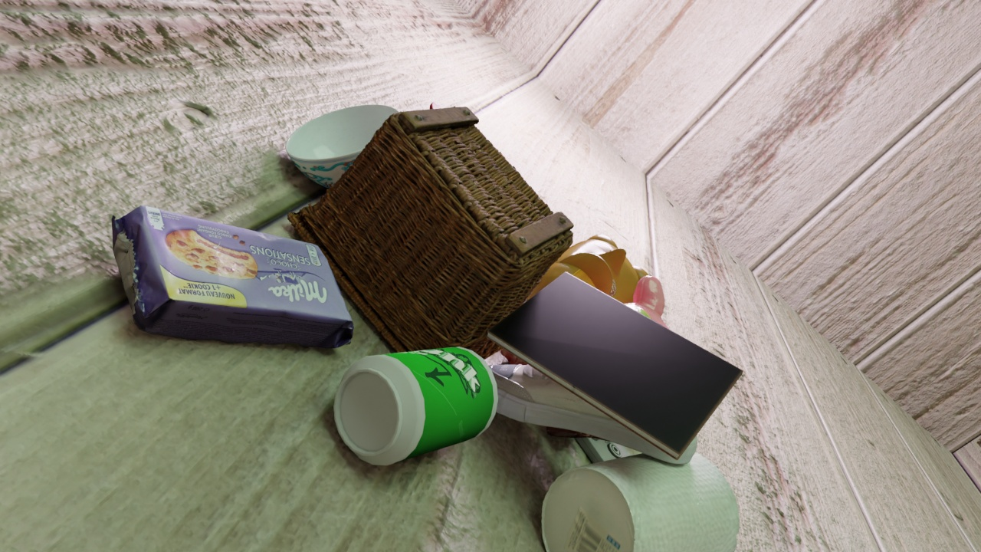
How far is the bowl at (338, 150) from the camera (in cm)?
86.9
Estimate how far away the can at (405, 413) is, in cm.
60.7
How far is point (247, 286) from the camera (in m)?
0.555
